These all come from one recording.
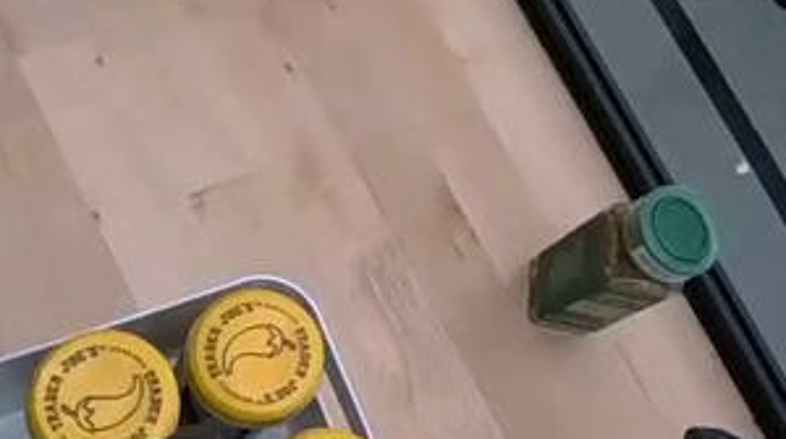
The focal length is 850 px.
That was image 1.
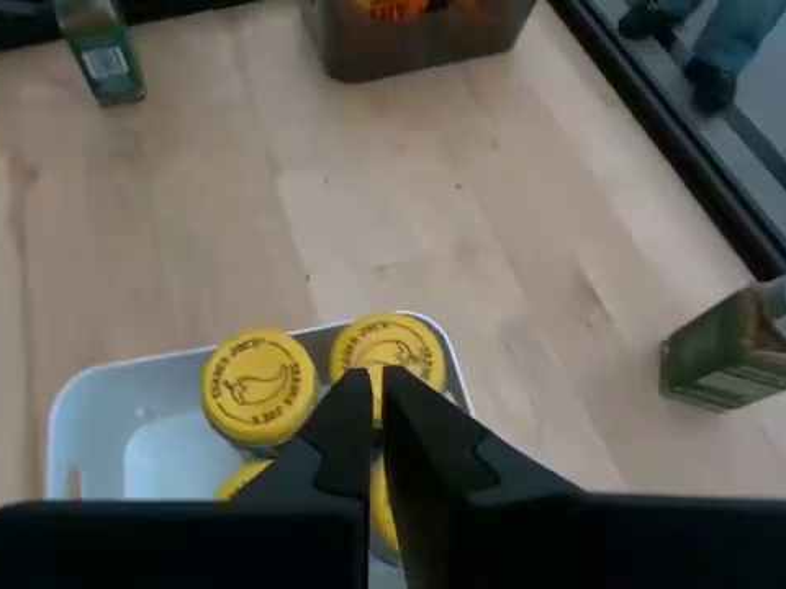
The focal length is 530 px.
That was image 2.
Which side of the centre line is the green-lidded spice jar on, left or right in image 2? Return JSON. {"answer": "right"}
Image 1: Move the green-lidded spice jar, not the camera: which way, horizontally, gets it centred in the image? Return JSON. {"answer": "left"}
